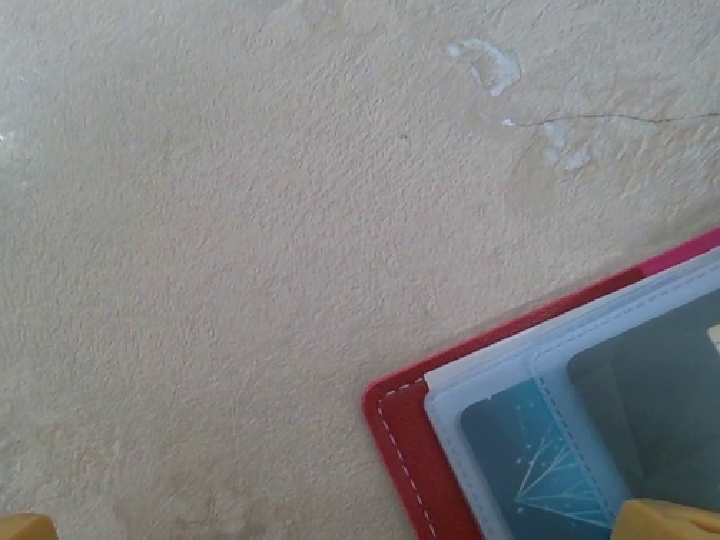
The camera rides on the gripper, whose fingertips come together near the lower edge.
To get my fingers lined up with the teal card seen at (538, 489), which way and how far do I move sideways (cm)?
3.6 centimeters to the right
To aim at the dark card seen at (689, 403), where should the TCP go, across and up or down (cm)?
5.9 centimeters to the right, then 2.0 centimeters up
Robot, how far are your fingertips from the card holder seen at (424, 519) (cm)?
about 2.1 centimeters
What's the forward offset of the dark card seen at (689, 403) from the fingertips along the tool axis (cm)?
about 0.8 centimeters
